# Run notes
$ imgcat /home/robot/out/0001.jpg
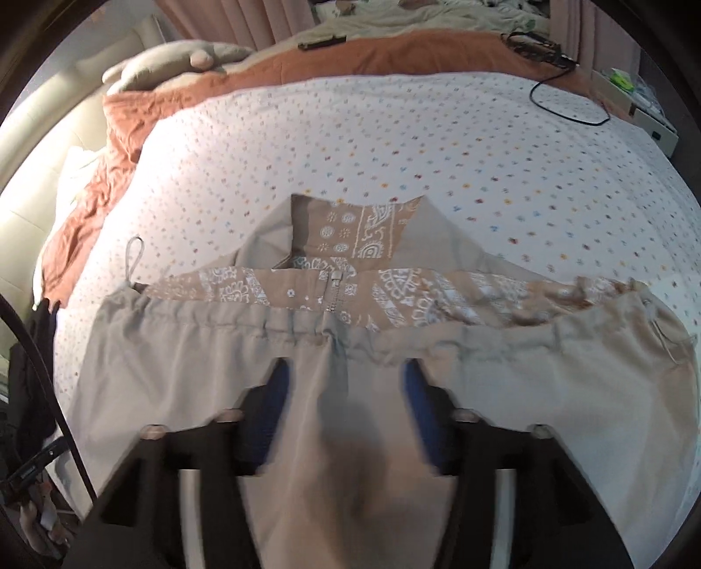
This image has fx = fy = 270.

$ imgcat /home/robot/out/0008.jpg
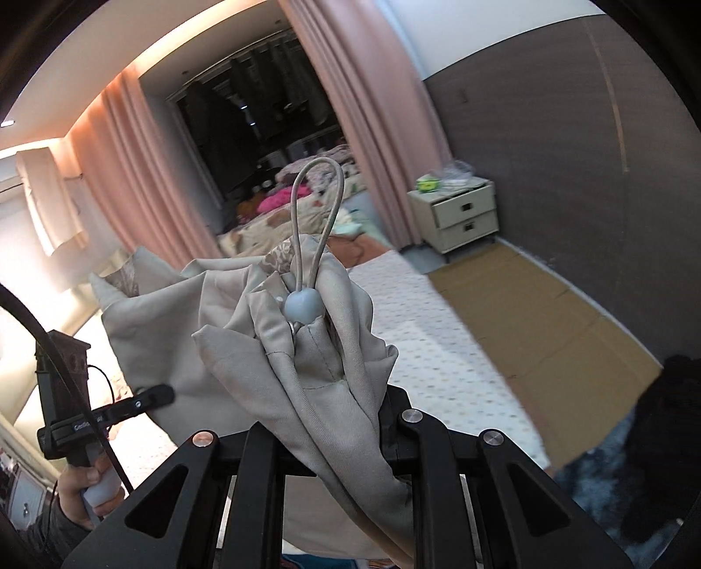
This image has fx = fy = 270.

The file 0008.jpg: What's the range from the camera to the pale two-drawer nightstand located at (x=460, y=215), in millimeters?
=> About 1453 mm
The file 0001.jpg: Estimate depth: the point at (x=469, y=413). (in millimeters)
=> About 74 mm
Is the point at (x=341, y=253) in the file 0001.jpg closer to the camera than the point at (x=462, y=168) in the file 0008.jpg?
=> Yes
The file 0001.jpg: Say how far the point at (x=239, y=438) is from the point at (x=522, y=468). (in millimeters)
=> About 79 mm
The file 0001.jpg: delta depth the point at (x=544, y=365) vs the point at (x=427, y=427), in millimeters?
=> About 112 mm
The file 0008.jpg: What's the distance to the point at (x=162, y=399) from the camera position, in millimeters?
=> About 156 mm
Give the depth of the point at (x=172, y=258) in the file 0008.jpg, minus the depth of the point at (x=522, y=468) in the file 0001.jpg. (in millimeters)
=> 1634 mm
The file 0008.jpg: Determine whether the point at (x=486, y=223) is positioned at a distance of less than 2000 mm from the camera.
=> Yes
